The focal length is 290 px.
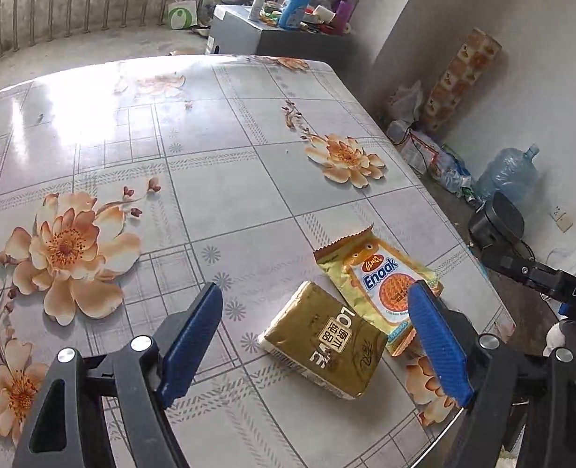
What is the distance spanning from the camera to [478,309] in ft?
0.862

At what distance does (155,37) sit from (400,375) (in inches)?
82.75

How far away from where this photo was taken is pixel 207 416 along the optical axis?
0.150 meters

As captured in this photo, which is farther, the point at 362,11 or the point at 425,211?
the point at 362,11

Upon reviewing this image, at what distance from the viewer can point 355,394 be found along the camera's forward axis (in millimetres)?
161

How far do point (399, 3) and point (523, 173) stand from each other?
104.2 centimetres

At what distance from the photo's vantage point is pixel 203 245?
22.1 cm

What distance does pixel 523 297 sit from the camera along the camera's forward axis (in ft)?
3.400

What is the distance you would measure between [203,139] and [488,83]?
1.713 m

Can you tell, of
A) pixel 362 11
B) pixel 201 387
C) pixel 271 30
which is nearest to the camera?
pixel 201 387

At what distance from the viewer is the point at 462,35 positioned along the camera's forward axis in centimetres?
117.2

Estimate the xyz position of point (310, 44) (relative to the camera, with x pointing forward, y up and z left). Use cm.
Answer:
(99.2, 77.2, -7.7)

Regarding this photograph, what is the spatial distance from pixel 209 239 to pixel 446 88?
1612mm

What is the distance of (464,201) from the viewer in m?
1.318

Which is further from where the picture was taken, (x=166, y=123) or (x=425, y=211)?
(x=425, y=211)

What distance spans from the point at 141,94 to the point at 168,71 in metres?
0.073

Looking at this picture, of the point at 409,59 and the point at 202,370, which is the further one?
the point at 409,59

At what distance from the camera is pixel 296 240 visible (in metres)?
0.251

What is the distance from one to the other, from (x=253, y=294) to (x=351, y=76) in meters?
1.441

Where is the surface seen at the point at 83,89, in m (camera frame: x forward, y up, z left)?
(0.275, 0.182, 0.281)

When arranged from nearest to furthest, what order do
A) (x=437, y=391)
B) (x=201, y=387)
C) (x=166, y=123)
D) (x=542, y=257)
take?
(x=201, y=387)
(x=437, y=391)
(x=166, y=123)
(x=542, y=257)

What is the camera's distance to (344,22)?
1022mm

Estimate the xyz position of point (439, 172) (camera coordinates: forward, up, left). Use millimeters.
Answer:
(1297, 308, -765)
